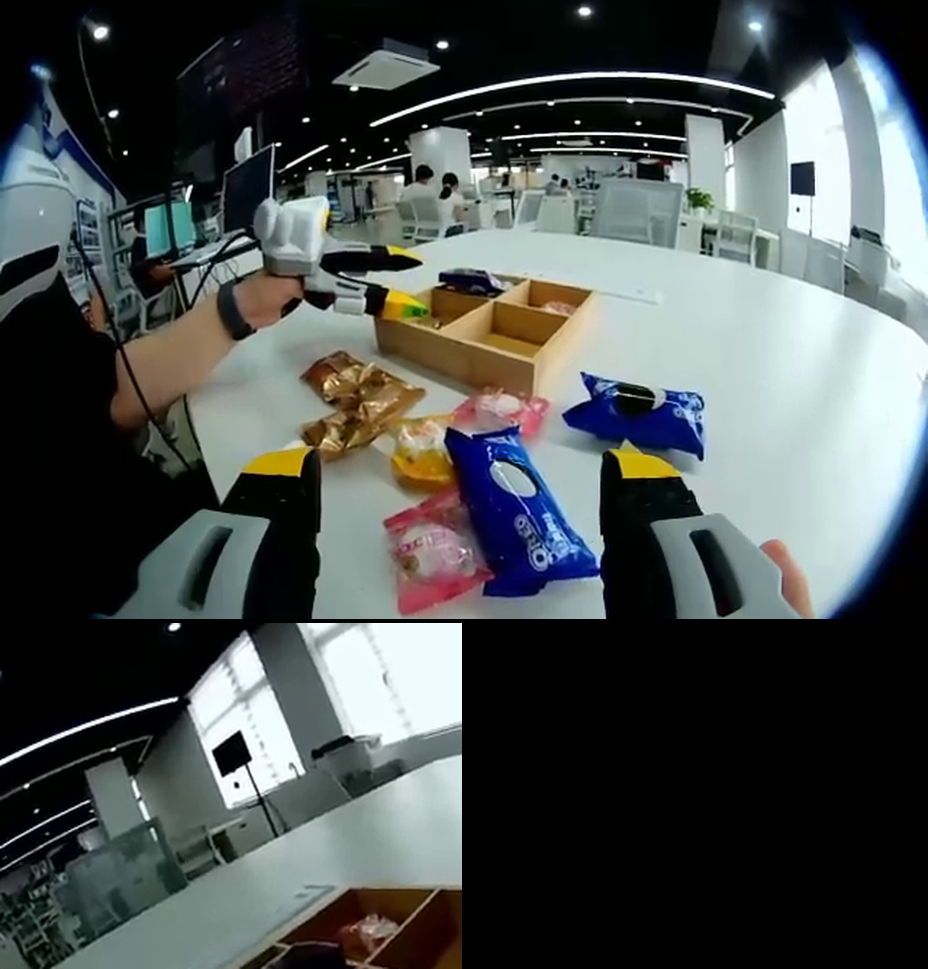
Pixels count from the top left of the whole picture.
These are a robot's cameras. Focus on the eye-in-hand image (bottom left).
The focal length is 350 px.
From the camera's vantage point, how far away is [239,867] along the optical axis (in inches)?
36.29

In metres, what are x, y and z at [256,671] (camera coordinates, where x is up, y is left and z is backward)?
(1.337, -0.215, -3.485)

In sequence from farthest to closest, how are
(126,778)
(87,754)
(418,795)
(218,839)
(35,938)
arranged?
(126,778)
(87,754)
(35,938)
(218,839)
(418,795)

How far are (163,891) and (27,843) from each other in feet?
17.963

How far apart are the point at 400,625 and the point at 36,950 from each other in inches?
212.95

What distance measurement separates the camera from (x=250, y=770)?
3.695 m

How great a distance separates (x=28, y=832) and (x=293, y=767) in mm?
4790

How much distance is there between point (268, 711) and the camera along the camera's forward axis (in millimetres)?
3538

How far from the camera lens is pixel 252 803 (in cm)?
410.4

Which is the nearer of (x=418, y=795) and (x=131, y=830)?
(x=418, y=795)

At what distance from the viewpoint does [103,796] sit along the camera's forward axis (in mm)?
5329

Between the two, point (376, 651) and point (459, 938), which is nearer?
point (459, 938)

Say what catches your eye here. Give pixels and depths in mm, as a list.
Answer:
- pink-orange packet [370,935]: 223 mm

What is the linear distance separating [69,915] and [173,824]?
3.749m

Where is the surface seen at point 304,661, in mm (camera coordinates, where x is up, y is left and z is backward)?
(1234, -585, -2878)

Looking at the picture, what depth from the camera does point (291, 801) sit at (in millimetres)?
1671

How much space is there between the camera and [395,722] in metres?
2.398

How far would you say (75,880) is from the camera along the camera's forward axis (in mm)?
1172
